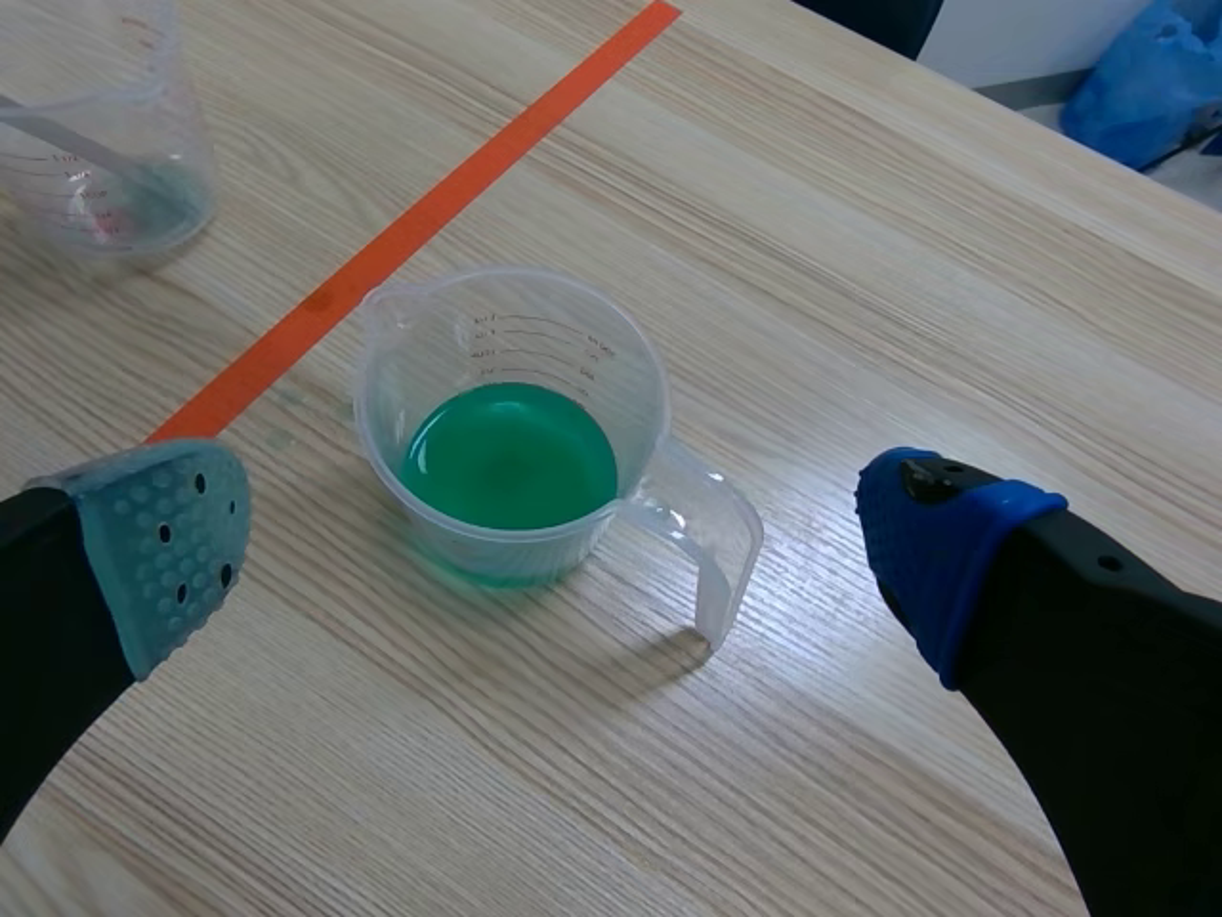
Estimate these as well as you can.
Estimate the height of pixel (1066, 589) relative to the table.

8.4 in.

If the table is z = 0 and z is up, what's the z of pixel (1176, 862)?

8.4 in.

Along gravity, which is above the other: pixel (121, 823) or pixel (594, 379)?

Pixel (594, 379).

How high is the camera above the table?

11.0 in.

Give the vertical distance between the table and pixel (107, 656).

7.2 in.

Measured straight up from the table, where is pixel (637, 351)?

3.2 in.

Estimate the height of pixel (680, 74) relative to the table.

0.0 in.

